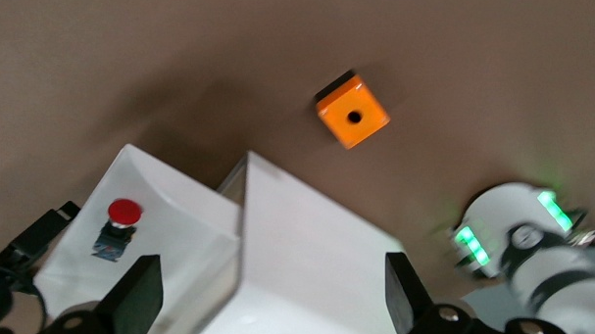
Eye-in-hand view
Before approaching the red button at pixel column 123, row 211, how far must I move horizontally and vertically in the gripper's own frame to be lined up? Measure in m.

Left: 0.203 m, down: 0.085 m.

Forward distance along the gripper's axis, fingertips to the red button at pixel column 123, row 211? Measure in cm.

Around 29.6 cm.

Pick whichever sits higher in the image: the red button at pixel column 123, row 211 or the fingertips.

The red button at pixel column 123, row 211.

